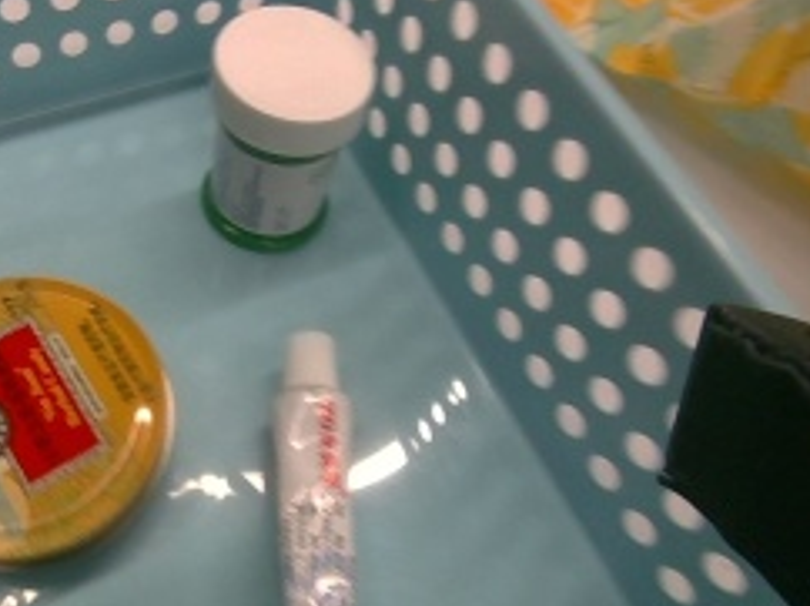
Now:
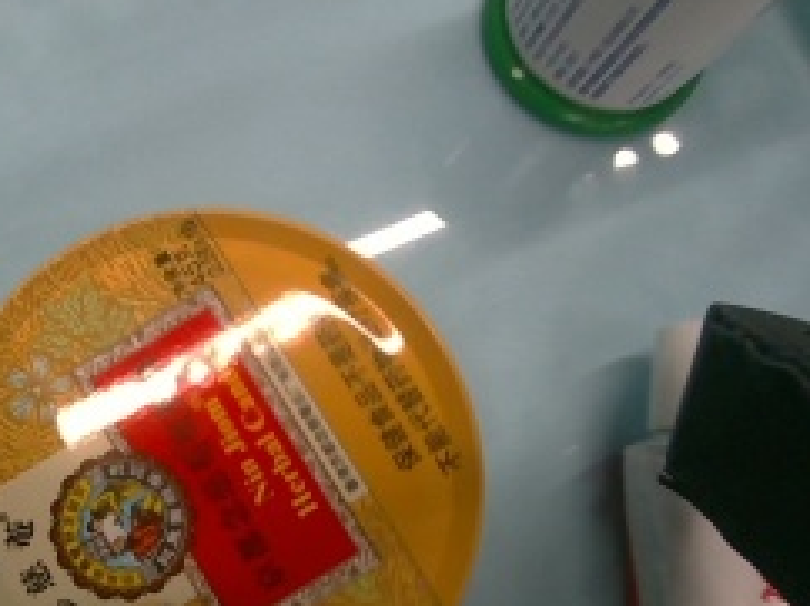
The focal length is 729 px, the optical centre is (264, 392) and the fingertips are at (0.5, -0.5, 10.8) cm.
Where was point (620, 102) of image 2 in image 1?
[270, 230]
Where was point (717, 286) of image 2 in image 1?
[338, 329]
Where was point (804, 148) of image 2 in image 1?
[389, 256]
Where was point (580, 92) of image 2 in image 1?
[247, 225]
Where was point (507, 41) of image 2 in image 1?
[212, 202]
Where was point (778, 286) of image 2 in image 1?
[373, 328]
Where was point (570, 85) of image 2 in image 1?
[241, 222]
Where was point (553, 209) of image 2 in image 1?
[239, 288]
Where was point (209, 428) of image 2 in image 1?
[24, 383]
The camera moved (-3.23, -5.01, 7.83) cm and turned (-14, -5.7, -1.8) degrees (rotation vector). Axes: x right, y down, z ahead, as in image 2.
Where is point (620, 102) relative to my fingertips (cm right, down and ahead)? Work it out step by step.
Match in image 1: (270, 230)
Lens distortion: small
Without the rotation = (270, 230) rotated by (14, 5.7, 1.8) degrees = (356, 28)
Shift in x = 356 - 620 = -264 px
Pixels from centre = 356 - 264 = 92 px
Depth = (focal length * move right - pixels from centre * move ahead) / shift = (729 * (-3.23) - 92 * 7.83) / (-264) = (-2354.67 - 720.36) / (-264) = -3075.03 / (-264) = 11.6 cm
Right of the camera = (x - centre x) * depth / focal length = (620 - 264) * 11.6 / 729 = 5.7 cm
Down from the camera = (y - centre y) * depth / focal length = (102 - 392) * 11.6 / 729 = -4.6 cm
Offset = (right, down, depth) - fingertips = (5.7, -4.6, 11.6) - (0.5, -0.5, 10.8) = (5.2, -4.1, 0.8) cm
Between the fingers? no
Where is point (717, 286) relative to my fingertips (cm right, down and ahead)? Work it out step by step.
Match in image 1: (338, 329)
Lens distortion: small
Without the rotation = (338, 329) rotated by (14, 5.7, 1.8) degrees = (424, 143)
Shift in x = 424 - 717 = -293 px
Pixels from centre = 424 - 264 = 160 px
Depth = (focal length * move right - pixels from centre * move ahead) / shift = (729 * (-3.23) - 160 * 7.83) / (-293) = (-2354.67 - 1252.8) / (-293) = -3607.47 / (-293) = 12.3 cm
Right of the camera = (x - centre x) * depth / focal length = (717 - 264) * 12.3 / 729 = 7.6 cm
Down from the camera = (y - centre y) * depth / focal length = (286 - 392) * 12.3 / 729 = -1.8 cm
Offset = (right, down, depth) - fingertips = (7.6, -1.8, 12.3) - (0.5, -0.5, 10.8) = (7.1, -1.3, 1.5) cm
Between the fingers? no
